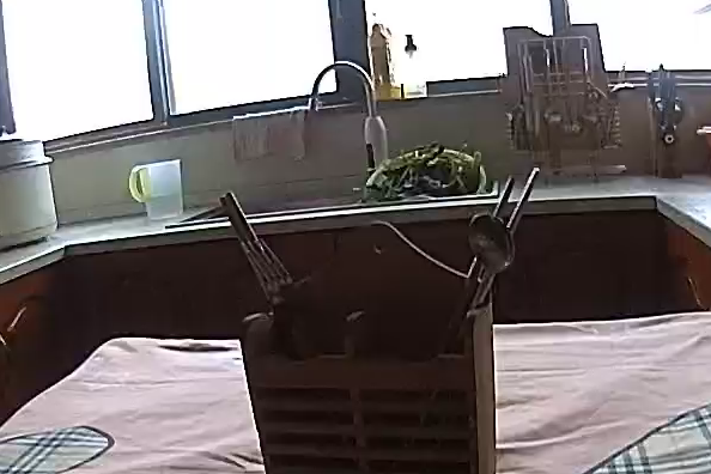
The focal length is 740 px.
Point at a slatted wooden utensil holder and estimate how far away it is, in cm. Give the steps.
Position in the image: (358, 437)
Edges: (260, 443), (493, 419)
Size in pixels = √((493 - 260)² + (443 - 419)²) = 234 px
Real size ≈ 15.1 cm
Distance = focal length · real size / size in pixels = 740 · 15.1 / 234 = 47.8 cm
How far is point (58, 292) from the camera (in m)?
1.738
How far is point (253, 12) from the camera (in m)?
2.252
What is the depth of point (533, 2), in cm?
209.4
